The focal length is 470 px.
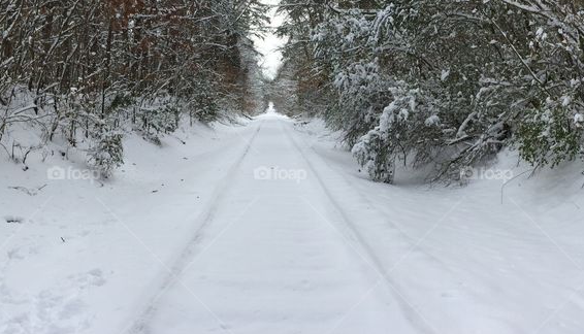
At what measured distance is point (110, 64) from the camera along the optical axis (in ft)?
37.9

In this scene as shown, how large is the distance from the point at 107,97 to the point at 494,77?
8911 millimetres

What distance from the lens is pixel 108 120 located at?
870cm

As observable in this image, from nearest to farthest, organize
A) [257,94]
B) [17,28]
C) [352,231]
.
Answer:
[352,231], [17,28], [257,94]

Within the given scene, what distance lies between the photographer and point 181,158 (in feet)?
47.1

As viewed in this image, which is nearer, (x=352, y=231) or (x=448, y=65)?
(x=352, y=231)

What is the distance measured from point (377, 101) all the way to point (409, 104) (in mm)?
2271

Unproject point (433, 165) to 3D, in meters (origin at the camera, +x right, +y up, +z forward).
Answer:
(3.16, 0.06, 10.81)

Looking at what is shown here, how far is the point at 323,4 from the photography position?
14.7 m

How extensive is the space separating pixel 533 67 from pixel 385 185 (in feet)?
12.4

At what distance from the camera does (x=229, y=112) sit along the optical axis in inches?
1377

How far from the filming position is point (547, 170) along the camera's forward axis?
754 centimetres

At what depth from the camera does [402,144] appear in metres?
10.4

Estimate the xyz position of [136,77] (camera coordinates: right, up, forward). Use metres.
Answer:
(-5.12, 2.94, 14.88)

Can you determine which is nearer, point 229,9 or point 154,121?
point 154,121

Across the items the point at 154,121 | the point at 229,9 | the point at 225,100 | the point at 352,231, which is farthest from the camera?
the point at 225,100

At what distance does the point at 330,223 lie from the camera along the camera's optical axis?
20.8 ft

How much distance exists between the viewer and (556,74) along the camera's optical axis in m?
7.30

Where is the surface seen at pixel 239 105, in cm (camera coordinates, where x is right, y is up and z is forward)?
(-471, 548, 4093)

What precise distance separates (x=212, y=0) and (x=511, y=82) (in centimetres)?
1229

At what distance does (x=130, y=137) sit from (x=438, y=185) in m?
7.88

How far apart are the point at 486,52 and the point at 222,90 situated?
2017 cm

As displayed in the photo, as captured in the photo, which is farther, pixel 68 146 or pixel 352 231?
pixel 68 146
